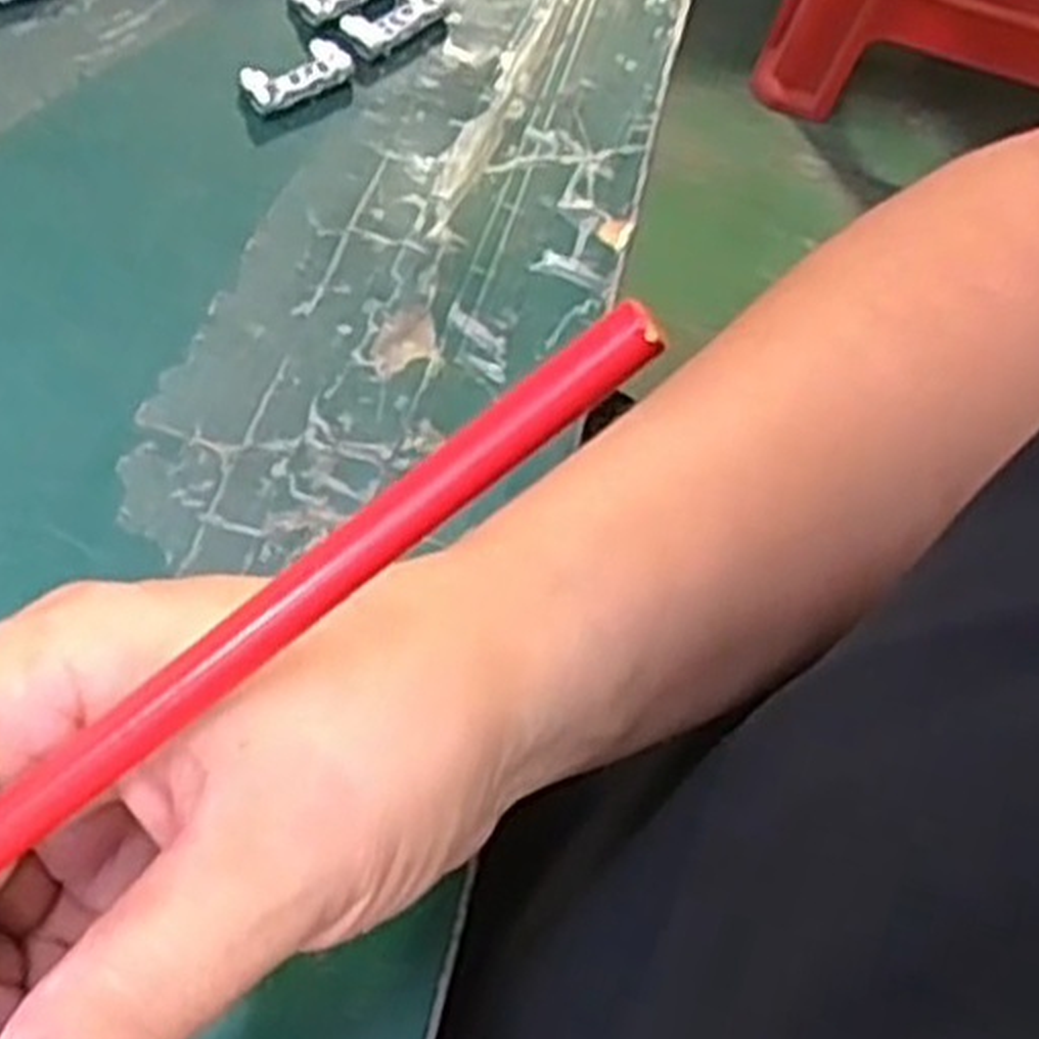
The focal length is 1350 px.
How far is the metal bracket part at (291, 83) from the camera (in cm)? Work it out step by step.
Opposite edges: (242, 99), (350, 55)
True size ≈ 3.3 cm
Size in pixels = sqrt((350 - 242)^2 + (99 - 55)^2) = 117 px
Depth = focal length * true size / size in pixels = 1350 * 3.3 / 117 = 38.1 cm
